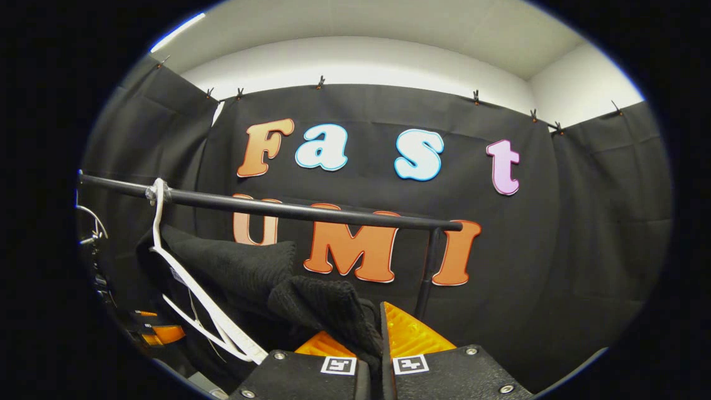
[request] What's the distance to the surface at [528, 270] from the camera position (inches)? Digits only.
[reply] 24
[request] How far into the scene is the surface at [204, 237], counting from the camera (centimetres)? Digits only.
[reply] 92
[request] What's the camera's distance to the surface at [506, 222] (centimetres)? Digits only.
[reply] 69
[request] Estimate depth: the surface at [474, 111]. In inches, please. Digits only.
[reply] 31
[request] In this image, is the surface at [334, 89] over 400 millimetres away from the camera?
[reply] yes
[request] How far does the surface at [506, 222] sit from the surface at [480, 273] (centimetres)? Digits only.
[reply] 28
